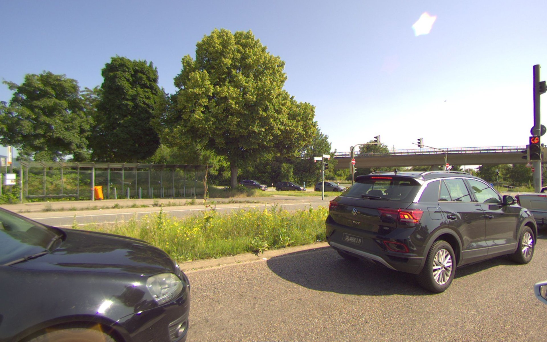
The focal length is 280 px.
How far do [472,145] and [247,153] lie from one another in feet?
169

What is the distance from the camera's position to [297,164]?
53.5 metres

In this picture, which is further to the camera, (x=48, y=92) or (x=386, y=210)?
(x=48, y=92)

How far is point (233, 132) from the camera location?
22.4 m

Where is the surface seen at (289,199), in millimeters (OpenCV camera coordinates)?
(973, 1785, 19681)

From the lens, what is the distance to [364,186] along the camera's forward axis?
4786 millimetres

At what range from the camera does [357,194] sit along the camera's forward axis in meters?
4.13

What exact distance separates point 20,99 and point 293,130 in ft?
73.6

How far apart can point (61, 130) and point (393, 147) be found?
54.6 metres

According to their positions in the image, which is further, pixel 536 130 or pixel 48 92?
pixel 48 92

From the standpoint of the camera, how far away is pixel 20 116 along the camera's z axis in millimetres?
23021

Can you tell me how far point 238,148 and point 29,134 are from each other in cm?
1689

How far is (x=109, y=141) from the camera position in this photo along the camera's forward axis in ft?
88.1

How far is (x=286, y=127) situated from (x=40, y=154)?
1960 centimetres

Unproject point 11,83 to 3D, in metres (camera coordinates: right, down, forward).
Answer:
(-21.28, -6.95, 22.60)

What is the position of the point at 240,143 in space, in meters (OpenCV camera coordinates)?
(-2.87, -2.31, 22.71)

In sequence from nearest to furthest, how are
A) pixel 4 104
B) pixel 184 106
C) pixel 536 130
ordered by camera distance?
pixel 536 130
pixel 184 106
pixel 4 104

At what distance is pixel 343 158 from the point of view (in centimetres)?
6213

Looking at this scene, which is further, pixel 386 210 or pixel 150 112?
pixel 150 112

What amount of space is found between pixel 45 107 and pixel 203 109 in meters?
14.0

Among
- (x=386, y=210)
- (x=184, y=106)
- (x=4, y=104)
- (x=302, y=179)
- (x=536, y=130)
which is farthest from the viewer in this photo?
(x=302, y=179)

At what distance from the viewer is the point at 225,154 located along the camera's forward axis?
85.0 ft

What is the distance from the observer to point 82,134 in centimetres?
2529
